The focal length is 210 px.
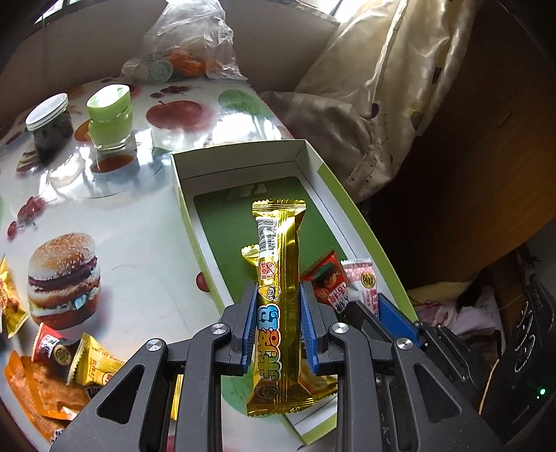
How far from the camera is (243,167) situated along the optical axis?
214mm

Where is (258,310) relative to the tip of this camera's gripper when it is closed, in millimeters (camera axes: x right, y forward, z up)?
(-9, -27, -4)

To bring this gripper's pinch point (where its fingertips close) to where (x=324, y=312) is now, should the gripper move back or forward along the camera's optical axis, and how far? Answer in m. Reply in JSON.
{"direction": "back", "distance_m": 0.041}

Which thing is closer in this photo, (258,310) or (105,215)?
(258,310)

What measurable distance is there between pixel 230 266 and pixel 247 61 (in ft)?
1.741

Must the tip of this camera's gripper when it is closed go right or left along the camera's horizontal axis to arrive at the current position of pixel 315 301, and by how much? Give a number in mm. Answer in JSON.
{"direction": "right", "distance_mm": 19}

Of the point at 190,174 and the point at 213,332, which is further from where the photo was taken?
the point at 190,174

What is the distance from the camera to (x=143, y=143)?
196mm

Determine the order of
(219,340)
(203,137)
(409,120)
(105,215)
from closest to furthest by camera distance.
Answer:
1. (219,340)
2. (105,215)
3. (203,137)
4. (409,120)

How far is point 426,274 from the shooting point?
717 millimetres

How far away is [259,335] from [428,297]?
0.852 m

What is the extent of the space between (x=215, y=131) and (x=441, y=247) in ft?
2.730

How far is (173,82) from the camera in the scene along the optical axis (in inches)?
10.97

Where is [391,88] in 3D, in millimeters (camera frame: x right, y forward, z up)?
(277, 369, 349)

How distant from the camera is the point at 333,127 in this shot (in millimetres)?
478

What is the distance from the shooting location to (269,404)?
8.5cm

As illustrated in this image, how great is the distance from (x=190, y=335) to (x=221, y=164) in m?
0.154

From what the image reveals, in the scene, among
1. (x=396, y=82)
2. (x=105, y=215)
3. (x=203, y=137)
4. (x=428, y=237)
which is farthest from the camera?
(x=428, y=237)

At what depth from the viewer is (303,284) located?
11.4 cm

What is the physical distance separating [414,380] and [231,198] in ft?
0.626

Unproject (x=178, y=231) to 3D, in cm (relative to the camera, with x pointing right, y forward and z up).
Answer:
(-8.2, 16.6, 0.2)

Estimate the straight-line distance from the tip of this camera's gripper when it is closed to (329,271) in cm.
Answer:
4.7

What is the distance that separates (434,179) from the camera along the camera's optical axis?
0.594 metres

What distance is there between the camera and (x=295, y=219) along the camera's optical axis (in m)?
0.133

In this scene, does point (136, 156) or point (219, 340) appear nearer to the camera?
point (219, 340)

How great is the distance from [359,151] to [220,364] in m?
0.570

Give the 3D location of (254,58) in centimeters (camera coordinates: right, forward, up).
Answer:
(-5.5, 41.4, 45.0)
